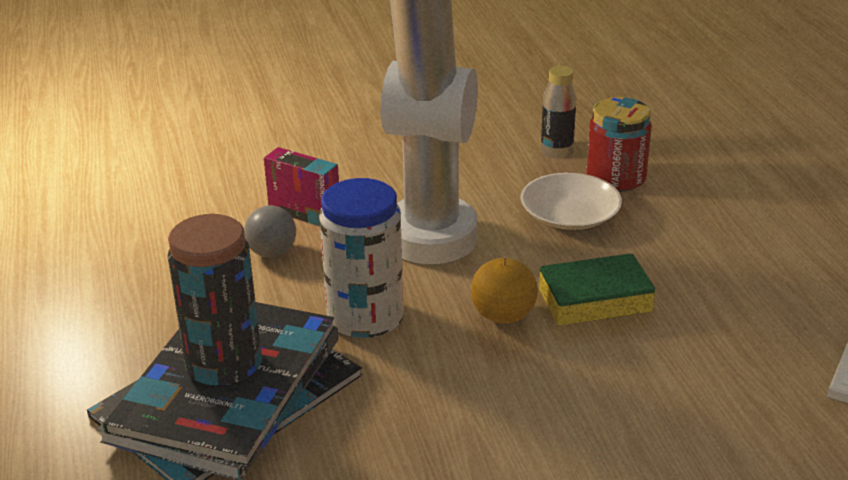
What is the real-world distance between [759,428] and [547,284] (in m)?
0.27

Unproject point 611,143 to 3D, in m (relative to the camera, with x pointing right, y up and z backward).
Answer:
(0.225, 0.116, -1.445)

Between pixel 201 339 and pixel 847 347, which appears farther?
pixel 847 347

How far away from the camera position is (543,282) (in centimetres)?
129.6

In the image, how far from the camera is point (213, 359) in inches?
43.64

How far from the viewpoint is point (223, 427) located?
1086 millimetres

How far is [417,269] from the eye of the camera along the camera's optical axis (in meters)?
1.35

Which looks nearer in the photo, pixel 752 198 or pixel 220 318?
pixel 220 318

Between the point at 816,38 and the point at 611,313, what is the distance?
80.6cm

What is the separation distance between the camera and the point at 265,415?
1099mm

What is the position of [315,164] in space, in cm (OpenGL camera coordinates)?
(-12.6, 8.8, -140.4)

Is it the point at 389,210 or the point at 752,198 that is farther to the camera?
the point at 752,198

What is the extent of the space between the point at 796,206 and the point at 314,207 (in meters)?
0.58

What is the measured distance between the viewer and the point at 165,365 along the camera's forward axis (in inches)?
45.68

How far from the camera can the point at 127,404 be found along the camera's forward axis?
1.11 m

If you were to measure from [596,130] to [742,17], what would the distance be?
597 mm

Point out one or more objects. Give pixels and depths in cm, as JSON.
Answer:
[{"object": "jar", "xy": [362, 257], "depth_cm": 118.9}, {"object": "bottle", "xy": [558, 114], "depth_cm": 152.1}]

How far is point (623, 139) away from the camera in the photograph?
4.720 ft
